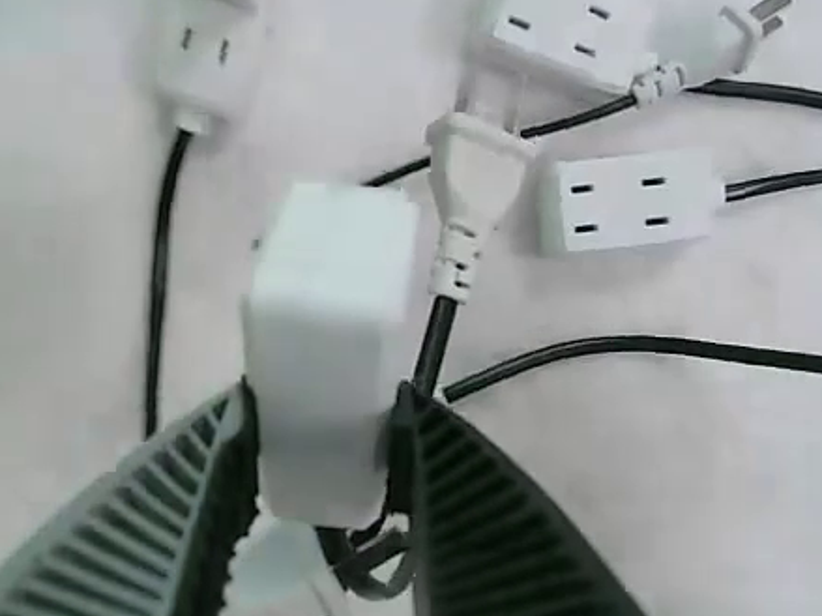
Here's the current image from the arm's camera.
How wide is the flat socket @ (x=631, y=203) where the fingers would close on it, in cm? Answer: 2.8
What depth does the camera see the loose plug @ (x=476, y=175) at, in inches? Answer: 7.8
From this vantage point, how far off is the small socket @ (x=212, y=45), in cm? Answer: 27.1
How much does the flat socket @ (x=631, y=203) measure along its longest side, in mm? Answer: 61
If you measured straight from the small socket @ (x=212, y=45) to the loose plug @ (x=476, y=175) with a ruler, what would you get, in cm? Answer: 11.3
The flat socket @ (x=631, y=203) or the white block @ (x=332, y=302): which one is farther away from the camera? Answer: flat socket
